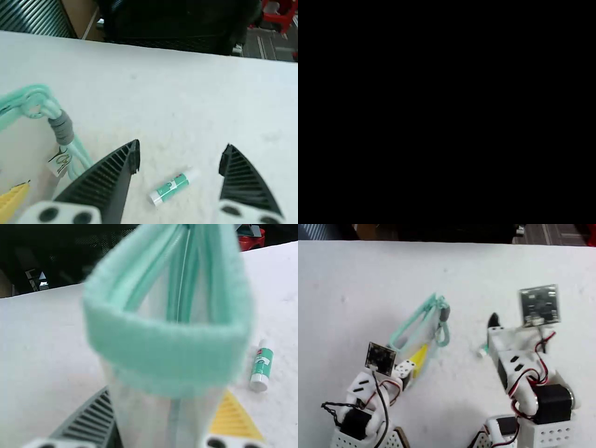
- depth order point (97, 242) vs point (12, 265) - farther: Point (12, 265).
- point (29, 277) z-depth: 140.0 centimetres.
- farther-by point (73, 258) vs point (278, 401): 31.8 centimetres.
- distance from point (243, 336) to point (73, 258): 47.1 centimetres.
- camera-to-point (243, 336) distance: 31.1 centimetres.
